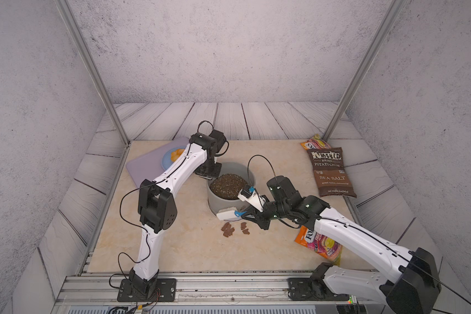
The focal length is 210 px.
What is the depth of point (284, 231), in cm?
88.6
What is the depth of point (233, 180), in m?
0.947
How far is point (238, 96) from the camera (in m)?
1.052
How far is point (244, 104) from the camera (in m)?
1.088
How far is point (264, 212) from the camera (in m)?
0.663
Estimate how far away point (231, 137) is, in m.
1.258
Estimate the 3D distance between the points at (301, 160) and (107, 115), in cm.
105.2
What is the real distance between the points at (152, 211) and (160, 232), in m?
0.069
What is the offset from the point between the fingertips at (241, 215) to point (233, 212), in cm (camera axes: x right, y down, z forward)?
-2.6, -0.6, 2.0
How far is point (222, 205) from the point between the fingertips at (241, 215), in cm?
8.6
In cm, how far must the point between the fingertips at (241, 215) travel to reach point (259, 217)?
10.8
